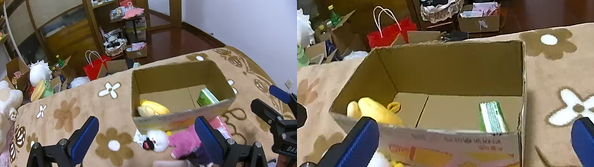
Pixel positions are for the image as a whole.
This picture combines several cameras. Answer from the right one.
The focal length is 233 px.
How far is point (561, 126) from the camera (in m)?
0.302
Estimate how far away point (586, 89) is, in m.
0.343
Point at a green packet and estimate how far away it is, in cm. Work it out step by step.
Location: (493, 117)
Endpoints: (480, 120), (503, 116)
Size in pixels = √((503 − 480)² + (120 − 116)²) = 23 px
Real size ≈ 2.8 cm
Distance = focal length × real size / size in pixels = 233 × 2.8 / 23 = 28.4 cm
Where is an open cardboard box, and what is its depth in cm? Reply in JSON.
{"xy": [439, 145], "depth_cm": 23.3}
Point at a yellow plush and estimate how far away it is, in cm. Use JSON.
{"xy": [375, 109], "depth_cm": 27.5}
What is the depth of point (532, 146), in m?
0.289
